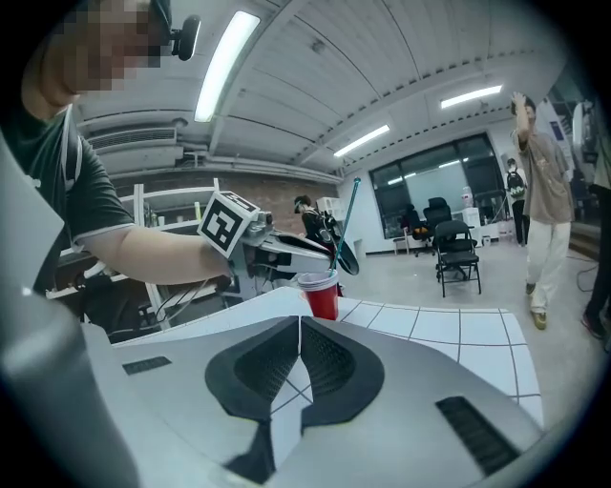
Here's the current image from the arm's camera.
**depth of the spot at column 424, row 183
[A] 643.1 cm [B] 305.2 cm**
[B] 305.2 cm

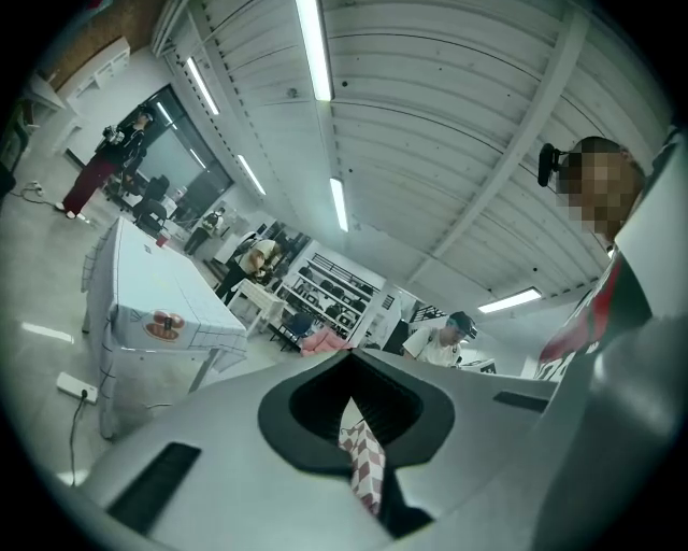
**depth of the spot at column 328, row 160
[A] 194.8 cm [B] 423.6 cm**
[A] 194.8 cm

